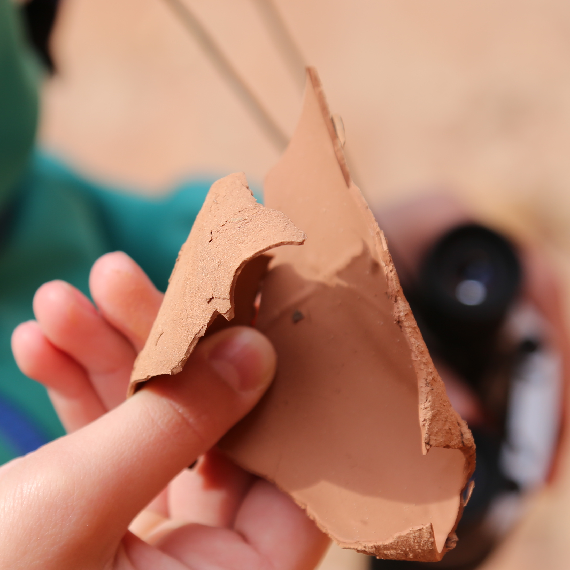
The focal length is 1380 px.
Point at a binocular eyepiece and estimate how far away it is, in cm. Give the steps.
Position in the image: (467, 298)
Endpoints: (458, 372), (474, 224)
Apparent span = √((474 - 458)² + (372 - 224)²) = 149 px
Actual span ≈ 3.8 cm
Distance = focal length · actual span / apparent span = 1380 · 3.8 / 149 = 35.2 cm
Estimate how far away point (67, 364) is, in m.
0.240
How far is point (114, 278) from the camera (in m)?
0.226
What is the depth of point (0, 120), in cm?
31.6
